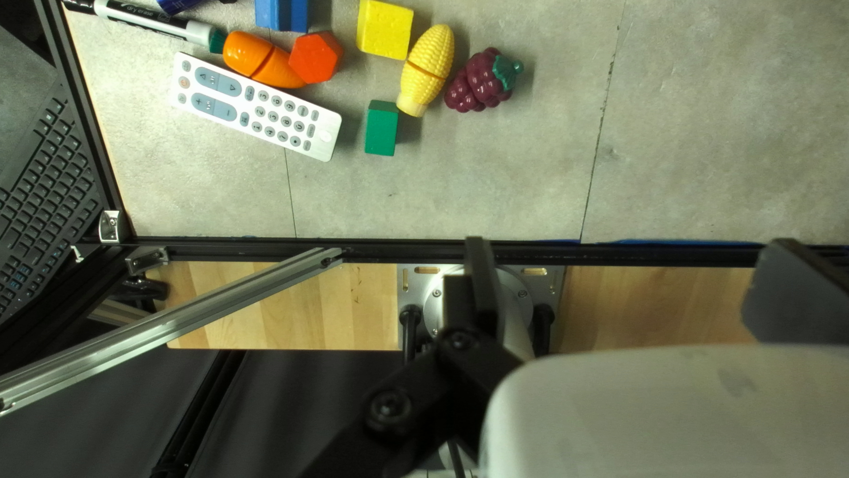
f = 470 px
Which half of the photo should I crop off to remove the remote, left or right?
=> left
Two claims: the remote is to the left of the toy corn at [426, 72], or the remote is to the right of the toy corn, from the camera's view. Which direction appears in the true claim: left or right?
=> left
